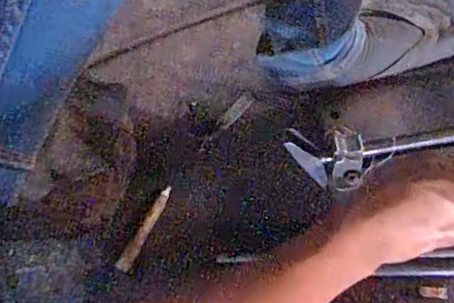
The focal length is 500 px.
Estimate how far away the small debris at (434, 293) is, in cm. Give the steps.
Edge pixels: (418, 292), (448, 293)
True size: about 3.7 cm
Apparent size = sqrt((448 - 418)^2 + (293 - 292)^2) = 30 px
Depth = focal length * true size / apparent size = 500 * 3.7 / 30 = 61.7 cm
